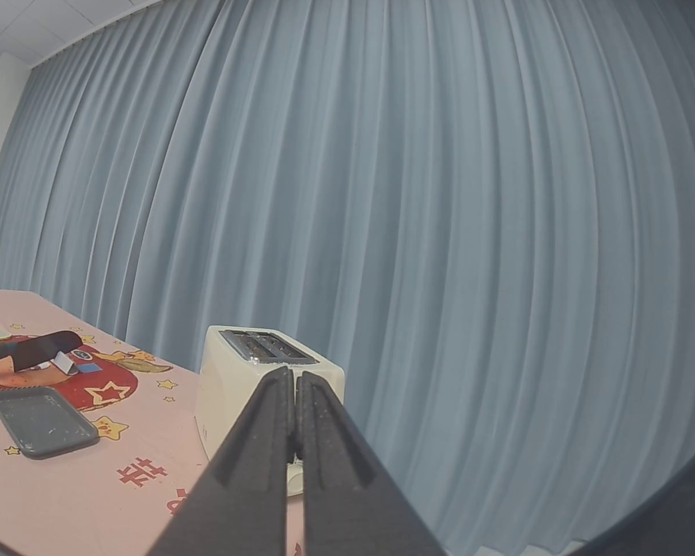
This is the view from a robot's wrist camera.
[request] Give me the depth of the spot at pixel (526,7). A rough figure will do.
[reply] 0.92 meters from the camera.
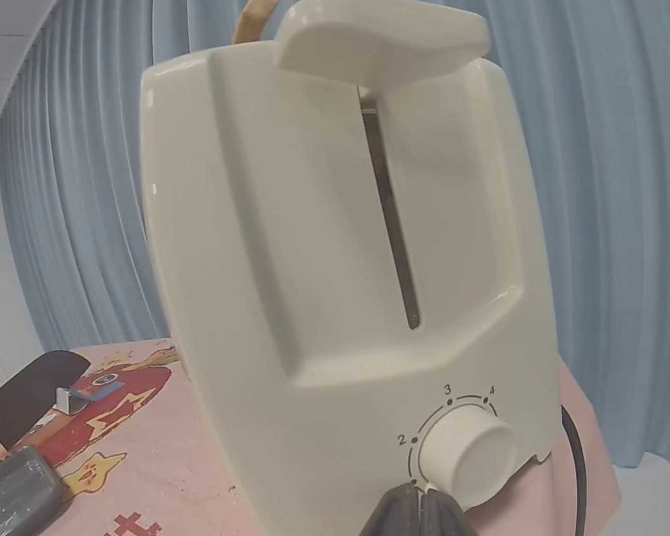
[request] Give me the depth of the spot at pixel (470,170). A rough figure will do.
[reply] 0.09 meters from the camera.
